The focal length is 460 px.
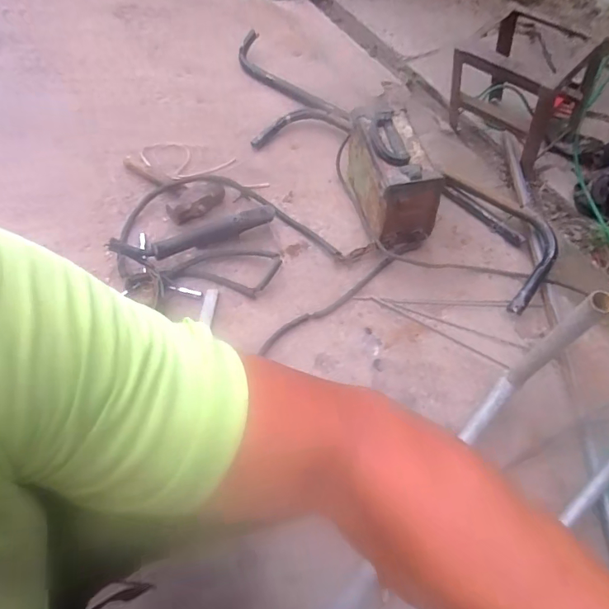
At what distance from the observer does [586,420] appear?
85.4 centimetres

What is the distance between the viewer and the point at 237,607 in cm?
69.9

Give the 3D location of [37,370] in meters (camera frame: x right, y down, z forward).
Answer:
(-0.097, 0.024, 0.167)

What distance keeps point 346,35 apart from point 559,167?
951mm

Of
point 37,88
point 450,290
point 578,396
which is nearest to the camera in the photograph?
point 578,396

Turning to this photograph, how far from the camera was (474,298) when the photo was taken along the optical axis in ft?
3.371

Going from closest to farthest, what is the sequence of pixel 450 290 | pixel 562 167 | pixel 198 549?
pixel 198 549 → pixel 450 290 → pixel 562 167

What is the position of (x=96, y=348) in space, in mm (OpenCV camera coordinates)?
(-83, 18, 182)

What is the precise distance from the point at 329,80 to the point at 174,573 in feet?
4.933

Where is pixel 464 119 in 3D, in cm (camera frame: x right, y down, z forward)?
(48.0, -55.7, 140.4)

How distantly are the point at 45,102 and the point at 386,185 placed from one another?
1.215 meters

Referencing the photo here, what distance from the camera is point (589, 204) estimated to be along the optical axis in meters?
1.179

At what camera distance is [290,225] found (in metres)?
1.150

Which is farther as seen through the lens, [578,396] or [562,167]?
[562,167]

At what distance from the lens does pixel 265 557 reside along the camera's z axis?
725 mm

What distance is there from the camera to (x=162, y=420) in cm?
19.9

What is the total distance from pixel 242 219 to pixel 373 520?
3.100ft

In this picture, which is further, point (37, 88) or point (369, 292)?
point (37, 88)

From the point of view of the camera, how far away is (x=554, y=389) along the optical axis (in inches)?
35.41

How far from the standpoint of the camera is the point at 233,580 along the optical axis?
2.339 ft

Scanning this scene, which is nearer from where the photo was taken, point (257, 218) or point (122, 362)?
point (122, 362)

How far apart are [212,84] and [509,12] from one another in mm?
901

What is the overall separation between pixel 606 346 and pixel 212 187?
95.9cm
